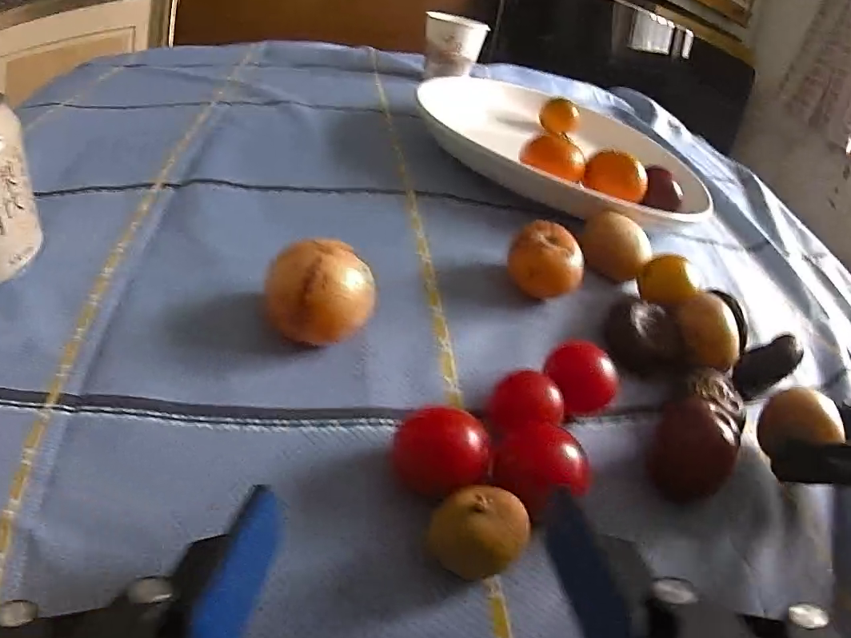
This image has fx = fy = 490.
1. Tell me the distance from the viewpoint to the small brown fruit near x=478, y=531. Answer in cm. A rough figure will do. Use a full sentence.
From the viewpoint of this photo, the small brown fruit near x=478, y=531 is 13 cm away.
2. Edge to edge, how wide is the lone pale round fruit near x=320, y=301 (cm)? A rough figure will do. Use a full sentence.
The breadth of the lone pale round fruit near x=320, y=301 is about 4 cm.
3. Please determine how far apart the blue tablecloth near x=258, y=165 and the lone pale round fruit near x=320, y=301 are. Answer in cm. A rough figure will do. Use a full sentence.
The straight-line distance between the blue tablecloth and the lone pale round fruit near x=320, y=301 is 17 cm.
4. need width of the small brown fruit near x=478, y=531
Answer in cm. A rough figure will do. Use a full sentence.
The real width of the small brown fruit near x=478, y=531 is roughly 3 cm.
